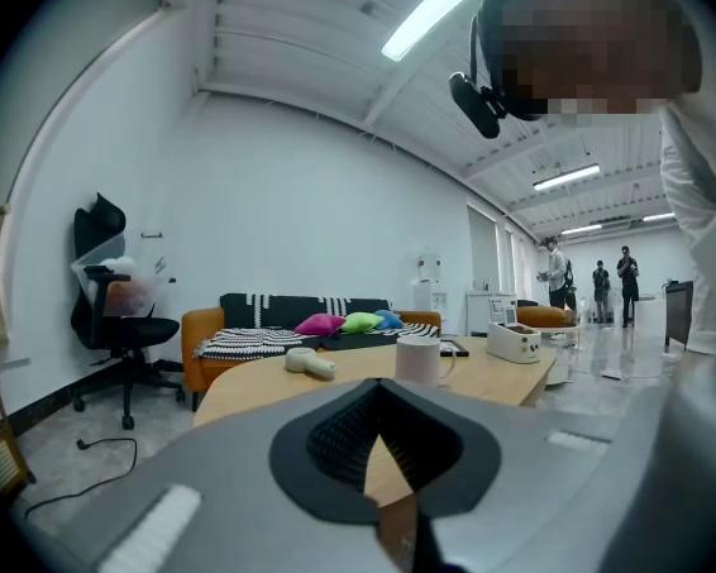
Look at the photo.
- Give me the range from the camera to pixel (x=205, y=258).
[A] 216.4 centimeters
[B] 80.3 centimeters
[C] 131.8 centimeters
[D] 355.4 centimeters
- [C]
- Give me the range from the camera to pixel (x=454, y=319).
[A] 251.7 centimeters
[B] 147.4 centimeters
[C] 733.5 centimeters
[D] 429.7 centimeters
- [A]
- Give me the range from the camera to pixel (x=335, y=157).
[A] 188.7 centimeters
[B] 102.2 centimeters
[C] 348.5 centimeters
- [A]
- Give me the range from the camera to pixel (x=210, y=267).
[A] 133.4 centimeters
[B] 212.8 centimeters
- [A]
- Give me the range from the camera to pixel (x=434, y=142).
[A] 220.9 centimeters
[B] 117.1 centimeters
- [A]
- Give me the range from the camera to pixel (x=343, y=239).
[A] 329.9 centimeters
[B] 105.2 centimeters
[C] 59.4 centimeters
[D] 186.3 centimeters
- [D]
